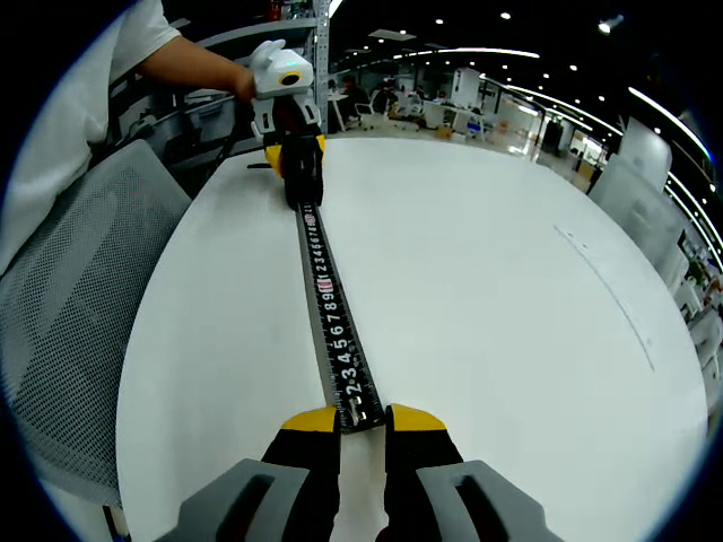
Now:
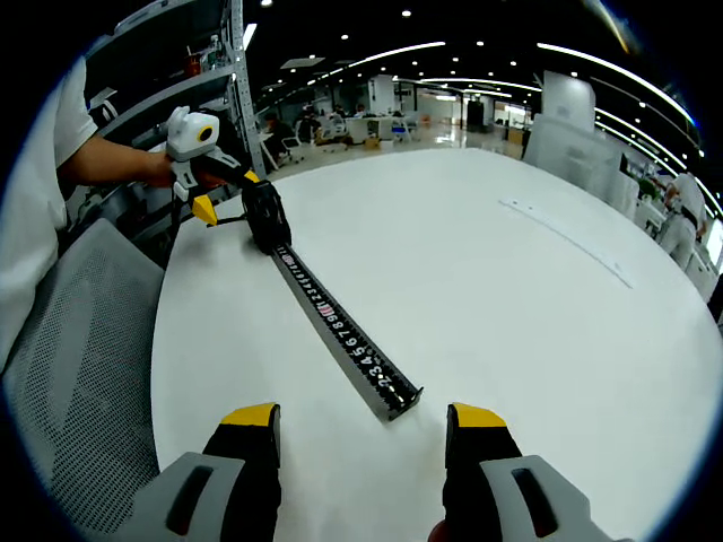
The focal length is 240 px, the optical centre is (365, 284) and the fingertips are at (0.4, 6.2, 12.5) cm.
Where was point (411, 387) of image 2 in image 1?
[379, 407]
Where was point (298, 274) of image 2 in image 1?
[313, 238]
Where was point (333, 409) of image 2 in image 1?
[291, 399]
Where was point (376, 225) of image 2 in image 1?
[418, 211]
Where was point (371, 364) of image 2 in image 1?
[347, 363]
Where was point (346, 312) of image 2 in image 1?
[345, 294]
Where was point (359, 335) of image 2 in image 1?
[348, 326]
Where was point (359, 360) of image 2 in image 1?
[336, 355]
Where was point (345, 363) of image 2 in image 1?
[320, 351]
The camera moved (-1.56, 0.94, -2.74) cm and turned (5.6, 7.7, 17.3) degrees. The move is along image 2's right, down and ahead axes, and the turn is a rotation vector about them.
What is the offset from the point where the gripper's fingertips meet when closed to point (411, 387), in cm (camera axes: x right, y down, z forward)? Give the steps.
In image 1: (379, 407)
Lens distortion: small
Without the rotation = (379, 407) rotated by (-5.6, -7.7, -17.3) degrees = (388, 431)
Parallax in y = 431 − 387 = 44 px
Pixels from centre = 431 − 284 = 147 px
Depth = (focal length × move down − pixels from centre × move ahead) / parallax = (240 × 0.94 − 147 × (-2.74)) / 44 = (225.6 − (-402.78)) / 44 = 628.38 / 44 = 14.3 cm
Right of the camera ≈ 3.0 cm
Down from the camera ≈ 6.6 cm
From the fingertips = (right, down, depth) − fingertips = (3.0, 6.6, 14.3) − (0.4, 6.2, 12.5) = (2.6, 0.4, 1.8) cm
Is that point where the fingertips would close? no
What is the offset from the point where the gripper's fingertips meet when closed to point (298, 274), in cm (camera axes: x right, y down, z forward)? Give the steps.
In image 1: (313, 238)
Lens distortion: small
Without the rotation = (313, 238) rotated by (-5.6, -7.7, -17.3) degrees = (271, 283)
Parallax in x = 271 − 298 = -27 px
Pixels from centre = 271 − 365 = -94 px
Depth = (focal length × move right − pixels from centre × move ahead) / parallax = (240 × (-1.56) − (-94) × (-2.74)) / (-27) = (-374.4 − 257.56) / (-27) = -631.96 / (-27) = 23.4 cm
Right of the camera = (x − centre x) × depth / focal length = (298 − 365) × 23.4 / 240 = -6.5 cm
Down from the camera = (y − centre y) × depth / focal length = (274 − 284) × 23.4 / 240 = -1.0 cm
From the fingertips = (right, down, depth) − fingertips = (-6.5, -1.0, 23.4) − (0.4, 6.2, 12.5) = (-6.9, -7.2, 10.9) cm
Is that point where the fingertips would close? no
